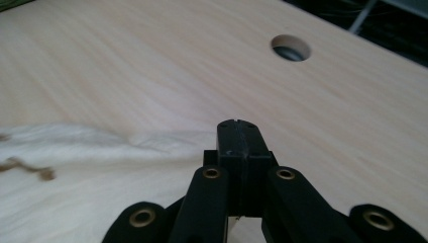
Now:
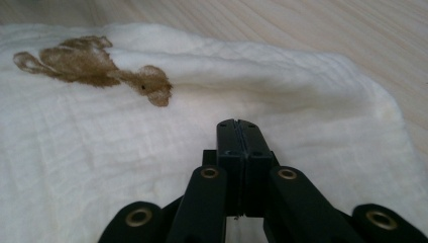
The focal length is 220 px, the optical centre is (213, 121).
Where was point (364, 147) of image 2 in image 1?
hidden
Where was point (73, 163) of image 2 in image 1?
out of view
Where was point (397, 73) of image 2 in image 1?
hidden
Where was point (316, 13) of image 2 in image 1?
[193, 90]
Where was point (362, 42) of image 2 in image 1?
[223, 109]
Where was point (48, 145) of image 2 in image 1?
out of view
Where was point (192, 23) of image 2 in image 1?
[100, 106]
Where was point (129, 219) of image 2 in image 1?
on the gripper
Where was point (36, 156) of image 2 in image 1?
out of view
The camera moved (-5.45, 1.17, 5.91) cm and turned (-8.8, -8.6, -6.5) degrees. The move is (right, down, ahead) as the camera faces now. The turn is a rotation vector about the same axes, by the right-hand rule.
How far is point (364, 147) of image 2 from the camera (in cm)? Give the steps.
Match in image 1: hidden, so can't triangulate
Depth by eye ≈ 9.1 cm
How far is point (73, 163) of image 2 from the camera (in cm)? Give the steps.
Match in image 1: out of view, so can't triangulate
Depth by eye ≈ 11.3 cm
